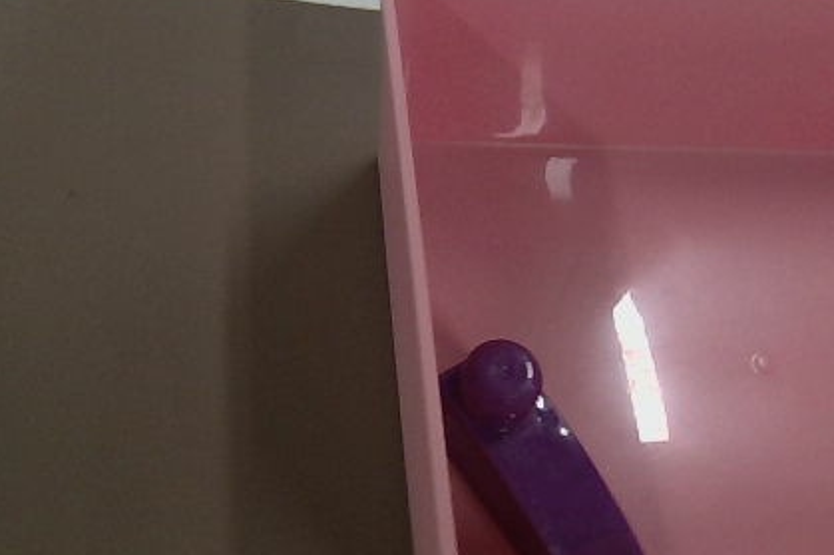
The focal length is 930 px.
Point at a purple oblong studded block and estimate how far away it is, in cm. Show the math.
Position in the image: (518, 454)
Edge pixels: (488, 507), (585, 452)
Size in the image = √((585 - 488)² + (507 - 452)²) = 112 px
Actual size ≈ 3.8 cm
Depth = focal length × actual size / size in the image = 930 × 3.8 / 112 = 31.6 cm
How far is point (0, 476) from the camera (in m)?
0.312
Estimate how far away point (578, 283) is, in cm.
38.6
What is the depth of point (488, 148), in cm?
40.8
